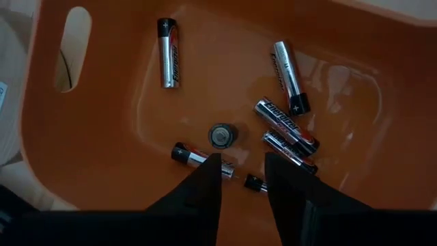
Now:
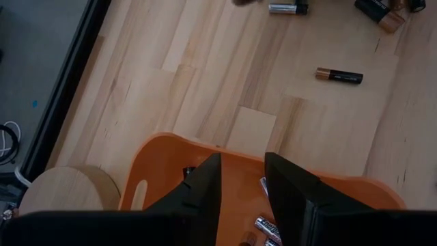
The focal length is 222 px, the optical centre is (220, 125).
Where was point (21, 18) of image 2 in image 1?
out of view
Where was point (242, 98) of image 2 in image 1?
out of view
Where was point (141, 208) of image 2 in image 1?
[84, 64]
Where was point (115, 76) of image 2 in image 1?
out of view
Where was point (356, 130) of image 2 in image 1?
out of view
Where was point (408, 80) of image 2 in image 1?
out of view
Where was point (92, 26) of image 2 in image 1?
out of view
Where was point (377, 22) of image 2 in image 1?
out of view
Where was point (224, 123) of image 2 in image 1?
out of view
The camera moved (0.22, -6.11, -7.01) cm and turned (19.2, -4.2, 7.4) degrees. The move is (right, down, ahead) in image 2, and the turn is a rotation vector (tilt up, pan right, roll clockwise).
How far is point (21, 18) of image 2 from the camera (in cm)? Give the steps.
In image 1: out of view, so can't triangulate
Estimated depth ≈ 176.2 cm
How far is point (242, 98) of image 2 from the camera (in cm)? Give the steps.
In image 1: out of view, so can't triangulate
Estimated depth ≈ 25.3 cm
